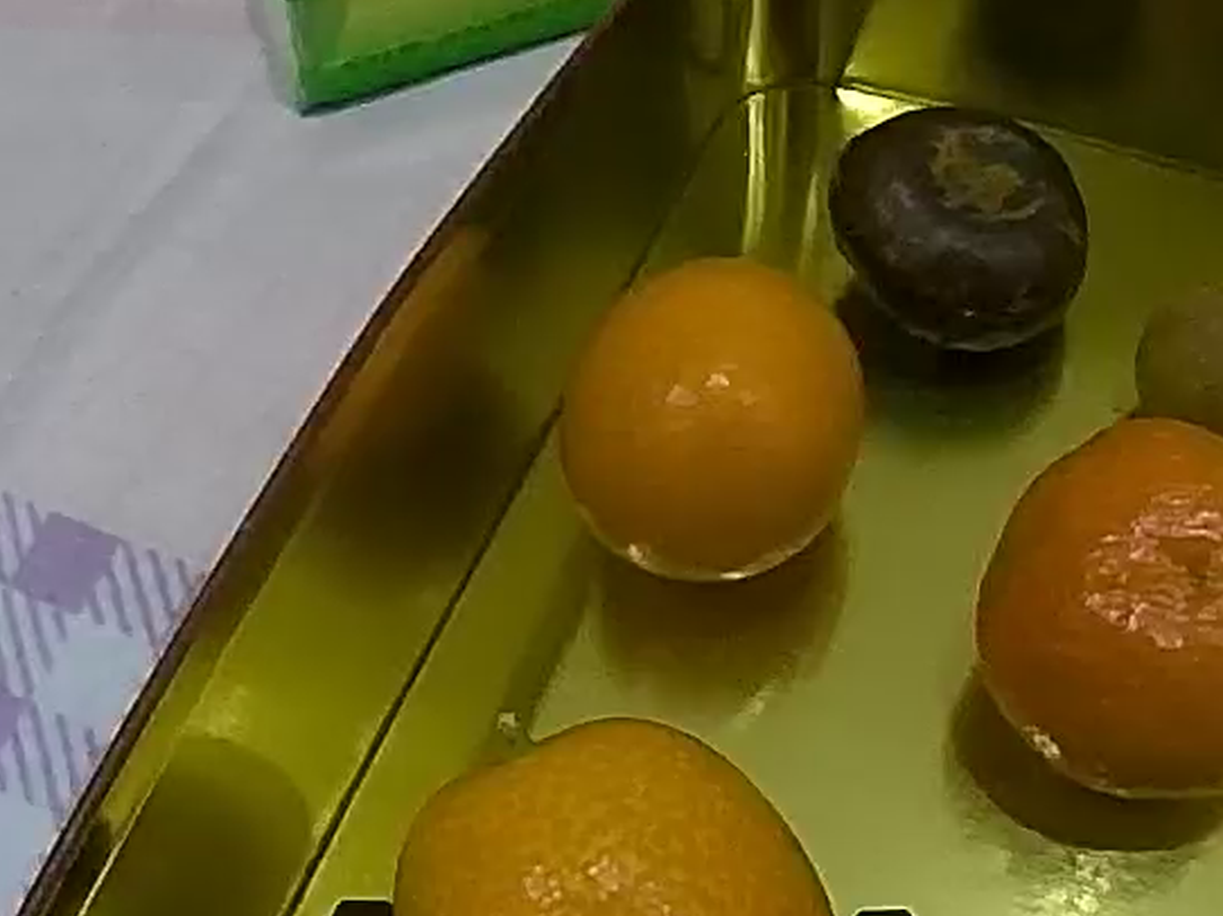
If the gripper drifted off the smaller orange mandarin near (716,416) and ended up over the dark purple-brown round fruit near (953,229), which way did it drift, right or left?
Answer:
Right.
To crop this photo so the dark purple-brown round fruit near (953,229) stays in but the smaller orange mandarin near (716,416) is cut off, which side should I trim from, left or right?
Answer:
Left.
